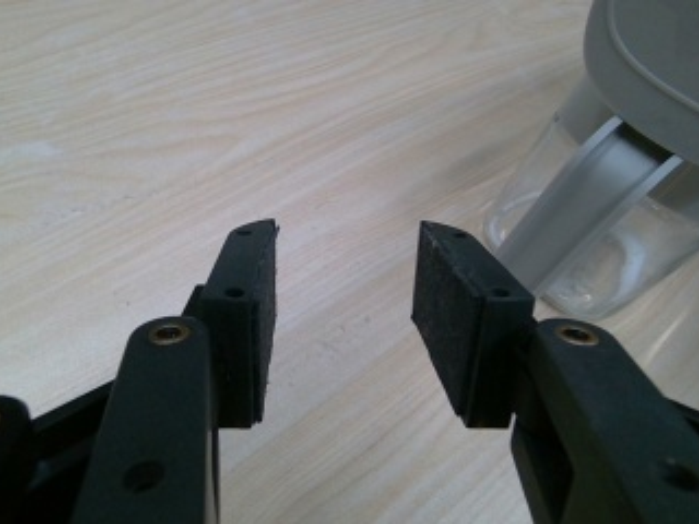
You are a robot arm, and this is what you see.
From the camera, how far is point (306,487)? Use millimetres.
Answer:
149 mm
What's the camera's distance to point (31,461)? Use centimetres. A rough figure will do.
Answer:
6 cm
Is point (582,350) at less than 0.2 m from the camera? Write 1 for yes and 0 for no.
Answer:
1
